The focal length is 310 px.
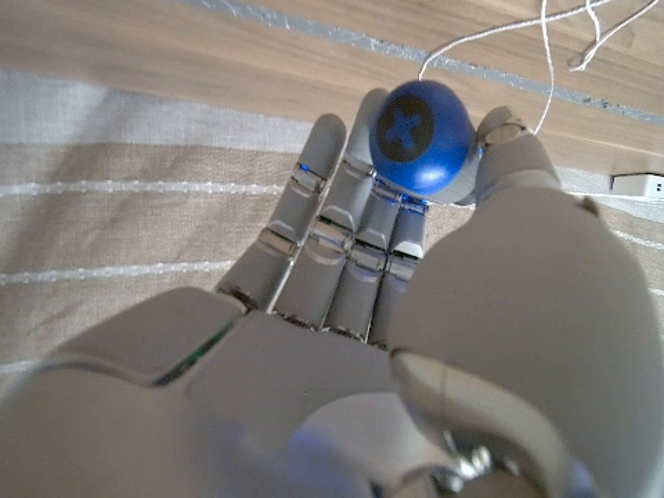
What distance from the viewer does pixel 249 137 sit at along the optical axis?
0.464 meters

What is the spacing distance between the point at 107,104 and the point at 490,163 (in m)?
0.501

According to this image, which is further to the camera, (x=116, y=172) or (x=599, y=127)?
(x=116, y=172)

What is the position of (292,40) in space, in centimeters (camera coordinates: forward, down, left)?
(25.5, -15.4, 3.0)

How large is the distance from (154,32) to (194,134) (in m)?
0.184

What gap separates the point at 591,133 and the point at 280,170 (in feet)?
1.437

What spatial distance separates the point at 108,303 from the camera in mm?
452

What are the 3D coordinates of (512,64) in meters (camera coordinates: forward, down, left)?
(0.240, -0.141, -0.149)

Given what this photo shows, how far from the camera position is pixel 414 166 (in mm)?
98

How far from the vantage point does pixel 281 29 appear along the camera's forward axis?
0.792 ft

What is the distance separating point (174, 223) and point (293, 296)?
0.416 metres

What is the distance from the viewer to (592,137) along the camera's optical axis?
39.4 cm

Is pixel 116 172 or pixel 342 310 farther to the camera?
pixel 116 172

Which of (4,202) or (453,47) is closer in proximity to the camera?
(453,47)

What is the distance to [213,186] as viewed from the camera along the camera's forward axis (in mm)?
462

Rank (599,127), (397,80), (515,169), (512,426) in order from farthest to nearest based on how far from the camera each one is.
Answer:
(599,127) > (397,80) > (515,169) > (512,426)

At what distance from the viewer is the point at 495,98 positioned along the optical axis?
1.018 feet

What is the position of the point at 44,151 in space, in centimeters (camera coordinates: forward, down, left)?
(42.8, -11.1, 35.1)

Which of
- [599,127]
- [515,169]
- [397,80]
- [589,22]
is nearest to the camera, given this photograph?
[515,169]

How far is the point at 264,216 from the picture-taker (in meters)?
0.479

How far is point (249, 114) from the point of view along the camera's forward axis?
0.460 meters

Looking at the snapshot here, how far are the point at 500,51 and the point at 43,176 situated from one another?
0.530 metres

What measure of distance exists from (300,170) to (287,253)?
0.101ft
